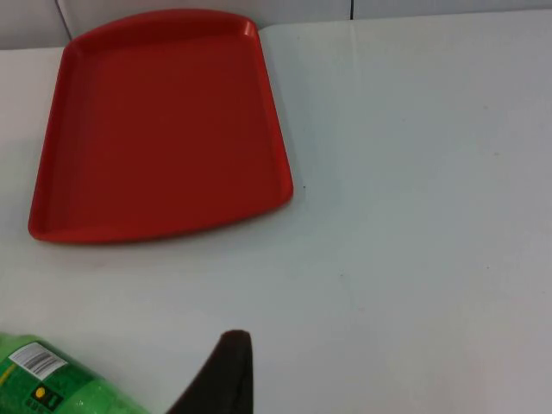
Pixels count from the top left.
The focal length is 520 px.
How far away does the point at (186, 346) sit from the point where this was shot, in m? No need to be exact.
0.43
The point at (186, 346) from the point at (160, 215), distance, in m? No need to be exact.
0.15
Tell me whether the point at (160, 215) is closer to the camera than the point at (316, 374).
no
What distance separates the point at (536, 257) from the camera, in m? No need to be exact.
0.46
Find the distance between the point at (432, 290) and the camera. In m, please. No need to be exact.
0.44
